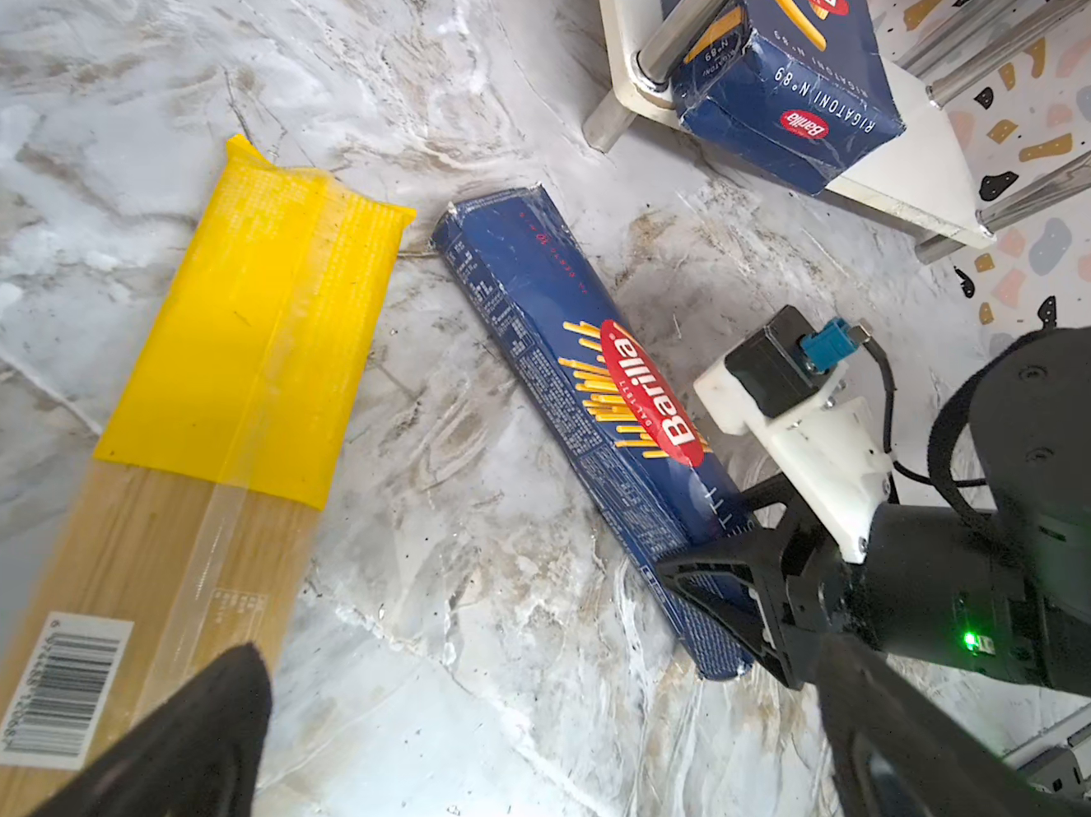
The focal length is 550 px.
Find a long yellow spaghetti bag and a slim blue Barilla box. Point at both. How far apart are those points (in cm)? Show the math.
Long yellow spaghetti bag: pixel (262, 331), depth ≈ 22.9 cm
Slim blue Barilla box: pixel (561, 321), depth ≈ 28.6 cm
Offset in the image plane ≈ 12.5 cm
Depth offset = 28.6 − 22.9 = 5.7 cm
Straight-line distance = √(offset in the image plane² + depth offset²) = √(12.5² + 5.7²) = 13.7 cm
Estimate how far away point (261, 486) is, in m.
0.211
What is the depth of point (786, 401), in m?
0.219
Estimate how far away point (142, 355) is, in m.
0.211
